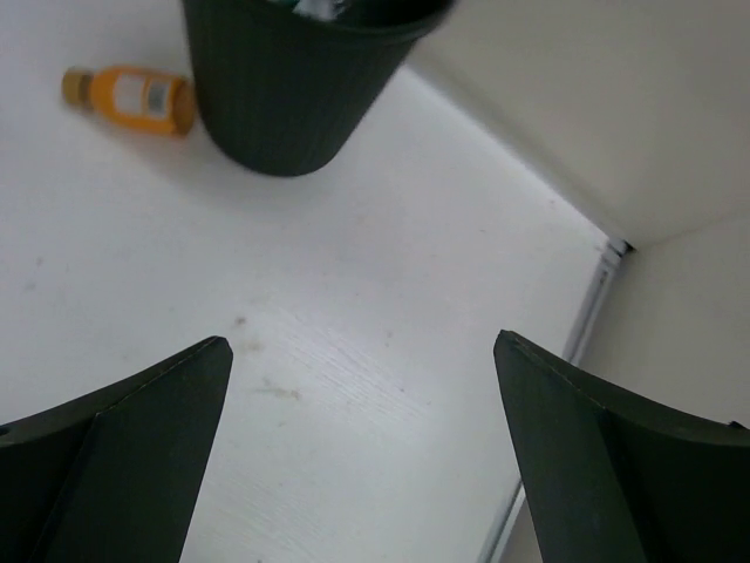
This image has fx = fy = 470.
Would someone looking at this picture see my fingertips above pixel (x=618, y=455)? yes
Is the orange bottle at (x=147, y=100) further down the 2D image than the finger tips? no
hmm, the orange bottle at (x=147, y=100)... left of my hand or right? left
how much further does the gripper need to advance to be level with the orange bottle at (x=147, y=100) 349 mm
